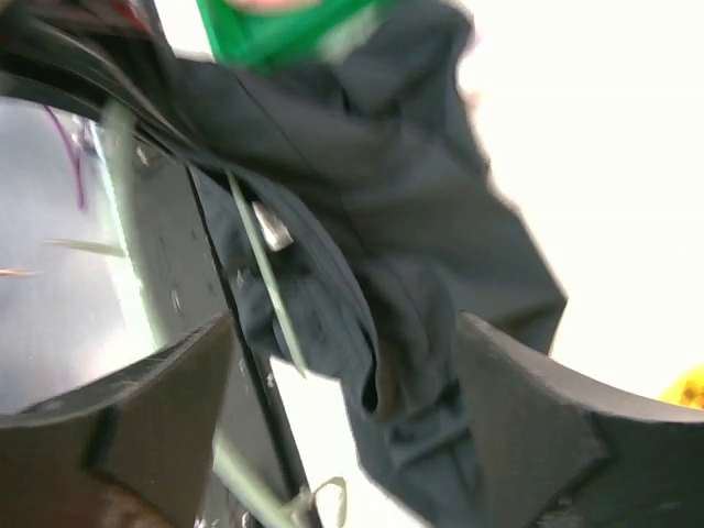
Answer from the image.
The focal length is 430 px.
Is the spot at pixel (x=609, y=286) more than 20 inches from where the picture was taken? Answer: no
What's the depth of the spot at pixel (x=144, y=266) in this frame? Use inches. Number only. Answer: 20.8
What's the distance to the spot at pixel (x=645, y=132) from the camera position? Use inches. Number only. Answer: 13.9
So how far away from us is the spot at pixel (x=318, y=177) in this picture? Use inches. Number only. Answer: 14.8
Find the distance between the spot at pixel (x=120, y=271) and the spot at pixel (x=609, y=286). Use inches. Number only. Answer: 21.3
I'm trying to tell which is farther from the camera, the spot at pixel (x=120, y=271) or the spot at pixel (x=304, y=420). Answer: spot at pixel (x=120, y=271)
So how far away from us is the spot at pixel (x=372, y=268) in this picture? Use inches. Number only. Answer: 14.5
